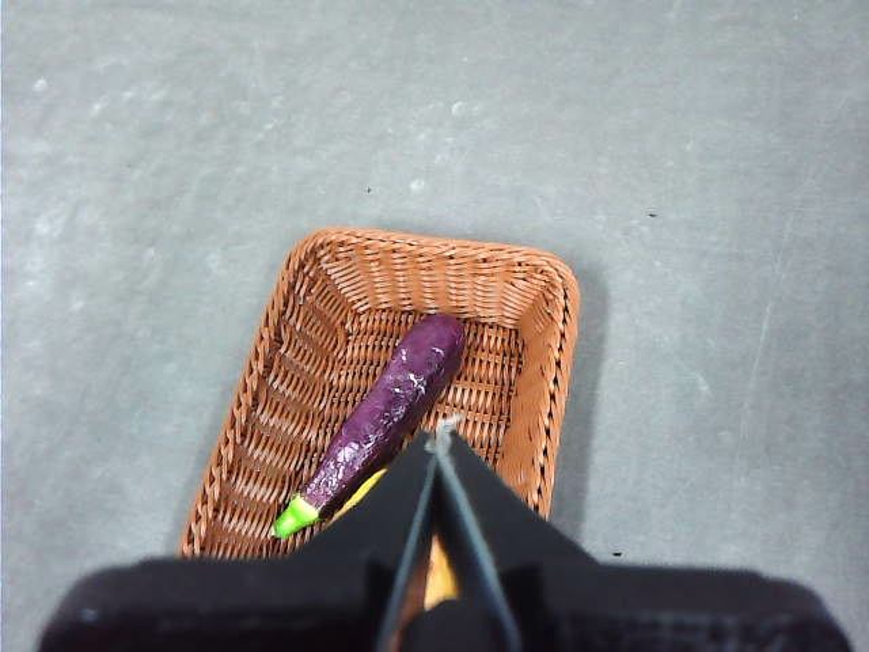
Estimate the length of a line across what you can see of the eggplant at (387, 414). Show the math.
True size ≈ 15.0 cm
Endpoints: (312, 523), (455, 318)
Size in the image = √((455 - 312)² + (523 - 318)²) = 250 px
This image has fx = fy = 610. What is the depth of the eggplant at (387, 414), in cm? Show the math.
Distance = focal length × true size / size in the image = 610 × 15.0 / 250 = 36.6 cm
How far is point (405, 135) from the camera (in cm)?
52.2
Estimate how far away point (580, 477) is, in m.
0.389
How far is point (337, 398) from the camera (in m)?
0.417
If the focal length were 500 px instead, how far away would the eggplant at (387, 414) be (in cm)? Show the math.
Distance = focal length × true size / size in the image = 500 × 15.0 / 250 = 30.0 cm
